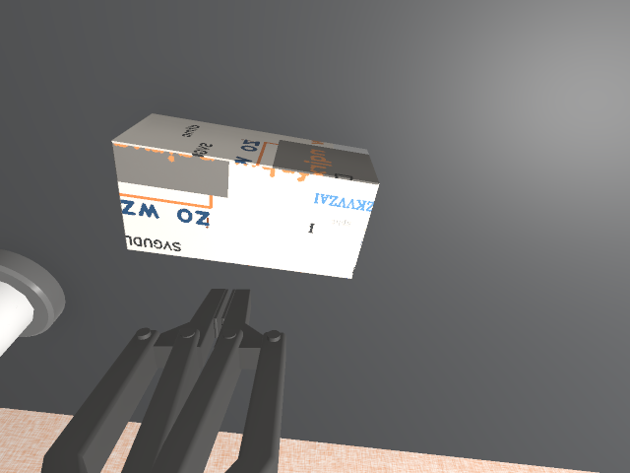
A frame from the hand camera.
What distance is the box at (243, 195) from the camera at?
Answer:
Roughly 20.7 centimeters from the viewpoint.
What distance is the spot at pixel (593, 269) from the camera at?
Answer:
Roughly 31.2 centimeters from the viewpoint.
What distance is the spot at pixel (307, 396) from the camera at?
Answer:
Roughly 41.4 centimeters from the viewpoint.
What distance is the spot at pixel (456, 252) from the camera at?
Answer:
Roughly 30.2 centimeters from the viewpoint.
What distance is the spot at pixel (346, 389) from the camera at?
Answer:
Roughly 40.7 centimeters from the viewpoint.
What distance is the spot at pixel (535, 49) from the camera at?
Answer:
Roughly 21.8 centimeters from the viewpoint.
